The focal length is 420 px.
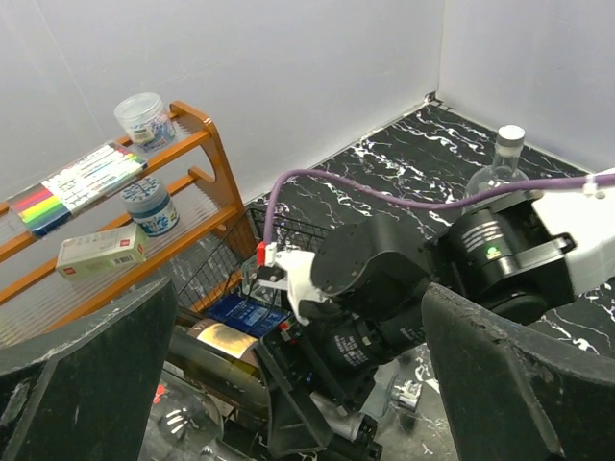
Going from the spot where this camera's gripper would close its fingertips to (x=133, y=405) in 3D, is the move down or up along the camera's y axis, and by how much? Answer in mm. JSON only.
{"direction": "down", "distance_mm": 29}

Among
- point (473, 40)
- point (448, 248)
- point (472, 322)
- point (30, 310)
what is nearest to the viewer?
point (472, 322)

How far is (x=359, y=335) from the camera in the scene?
0.331 meters

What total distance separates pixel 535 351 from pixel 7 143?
742mm

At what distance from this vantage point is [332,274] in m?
0.286

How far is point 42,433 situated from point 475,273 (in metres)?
0.265

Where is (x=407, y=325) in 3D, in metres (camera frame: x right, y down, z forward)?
(0.076, 0.071, 0.314)

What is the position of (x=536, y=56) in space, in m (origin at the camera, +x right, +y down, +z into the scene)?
(0.450, -0.342, 0.816)

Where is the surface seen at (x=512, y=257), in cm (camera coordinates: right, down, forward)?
(13.4, 1.8, 27.2)

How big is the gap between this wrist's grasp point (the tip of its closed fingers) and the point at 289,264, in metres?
0.226

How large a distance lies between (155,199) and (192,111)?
0.136 m

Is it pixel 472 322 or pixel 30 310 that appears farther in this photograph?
pixel 30 310

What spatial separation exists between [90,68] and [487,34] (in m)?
0.776

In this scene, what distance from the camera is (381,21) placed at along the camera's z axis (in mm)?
879

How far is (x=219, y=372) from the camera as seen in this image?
433 millimetres

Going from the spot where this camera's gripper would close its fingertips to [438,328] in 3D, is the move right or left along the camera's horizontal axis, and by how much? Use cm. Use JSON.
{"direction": "right", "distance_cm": 4.5}

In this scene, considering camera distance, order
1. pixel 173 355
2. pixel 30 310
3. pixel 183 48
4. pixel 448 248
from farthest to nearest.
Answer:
pixel 183 48 > pixel 30 310 > pixel 173 355 > pixel 448 248

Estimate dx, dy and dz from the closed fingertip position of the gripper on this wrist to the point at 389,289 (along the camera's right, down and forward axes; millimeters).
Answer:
(61, 22, 140)

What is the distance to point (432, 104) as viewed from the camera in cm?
105.0

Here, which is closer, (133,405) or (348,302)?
(133,405)

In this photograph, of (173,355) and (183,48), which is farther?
(183,48)

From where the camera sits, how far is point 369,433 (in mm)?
396

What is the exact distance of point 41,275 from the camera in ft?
1.922

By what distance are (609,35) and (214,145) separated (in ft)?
2.221

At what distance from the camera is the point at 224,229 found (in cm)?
77.7

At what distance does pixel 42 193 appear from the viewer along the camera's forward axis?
18.75 inches
